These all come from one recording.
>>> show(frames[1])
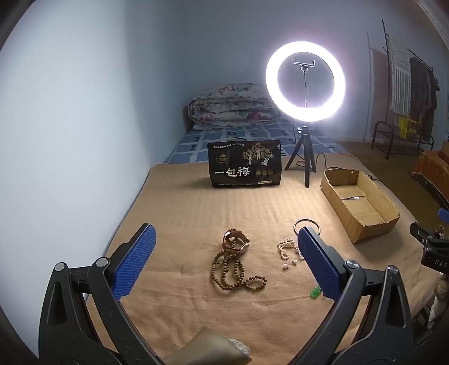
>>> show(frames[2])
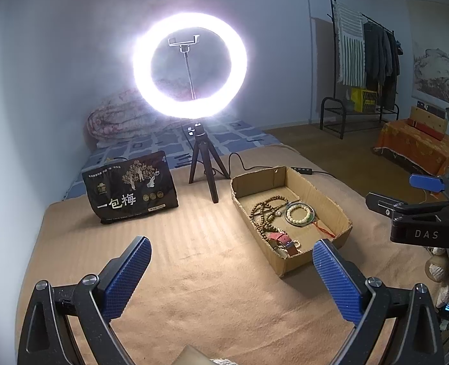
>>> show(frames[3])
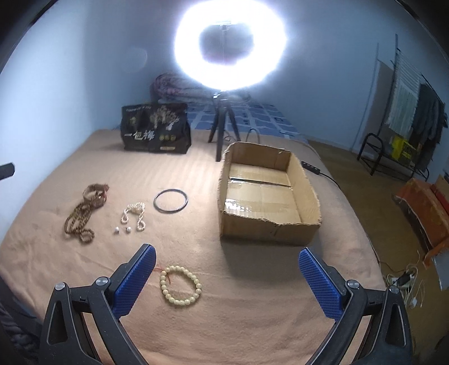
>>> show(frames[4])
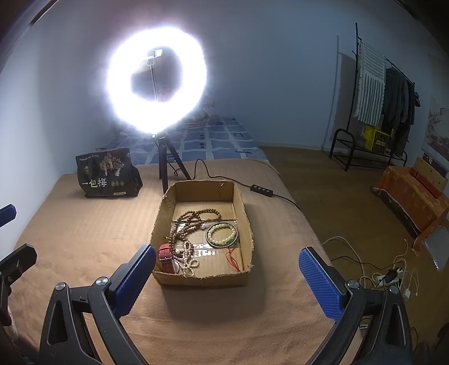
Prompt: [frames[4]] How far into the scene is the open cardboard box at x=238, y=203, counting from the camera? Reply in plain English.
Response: 0.397 metres from the camera.

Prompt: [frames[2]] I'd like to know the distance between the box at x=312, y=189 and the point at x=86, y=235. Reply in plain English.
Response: Around 0.588 metres, point to point.

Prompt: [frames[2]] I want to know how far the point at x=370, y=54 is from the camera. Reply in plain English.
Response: Looks like 1.385 metres.

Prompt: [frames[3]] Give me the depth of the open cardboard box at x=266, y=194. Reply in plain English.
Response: Estimated at 0.373 metres.

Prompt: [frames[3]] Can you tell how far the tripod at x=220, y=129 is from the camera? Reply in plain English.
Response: Looks like 0.464 metres.

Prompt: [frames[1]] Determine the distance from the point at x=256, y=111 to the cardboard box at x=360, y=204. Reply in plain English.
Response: About 1.008 metres apart.

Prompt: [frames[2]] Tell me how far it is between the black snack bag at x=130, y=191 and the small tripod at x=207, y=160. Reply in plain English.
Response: Straight line: 0.213 metres.

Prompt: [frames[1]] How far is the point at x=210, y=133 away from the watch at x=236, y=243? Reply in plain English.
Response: Approximately 0.942 metres.

